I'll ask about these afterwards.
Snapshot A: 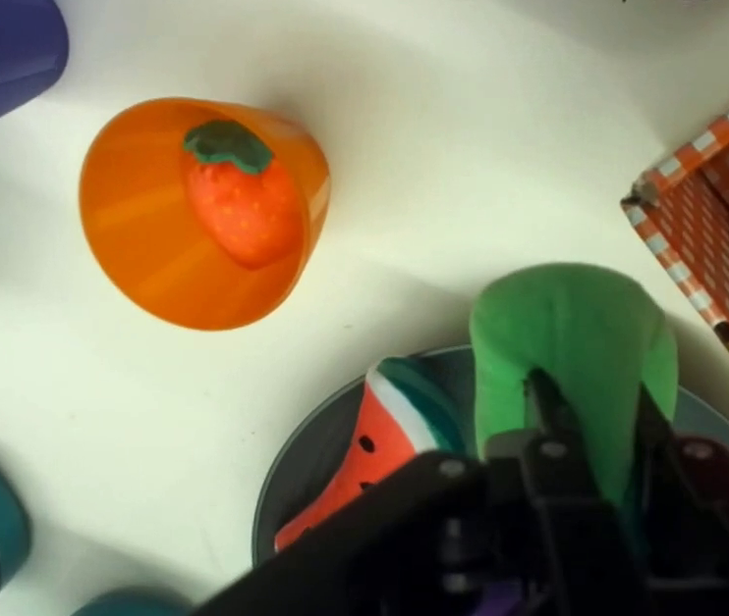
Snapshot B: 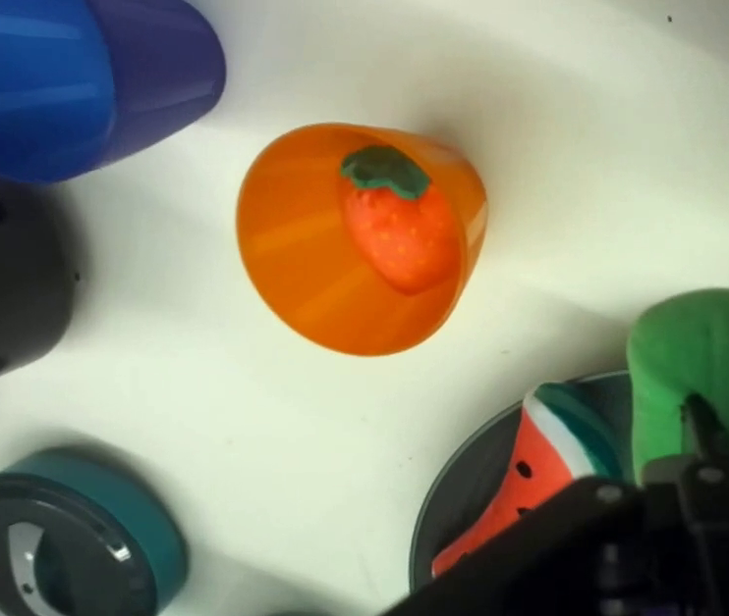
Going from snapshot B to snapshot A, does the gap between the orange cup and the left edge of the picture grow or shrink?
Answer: shrink
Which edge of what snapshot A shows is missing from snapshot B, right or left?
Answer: right
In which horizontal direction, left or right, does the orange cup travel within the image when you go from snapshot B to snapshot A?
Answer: left
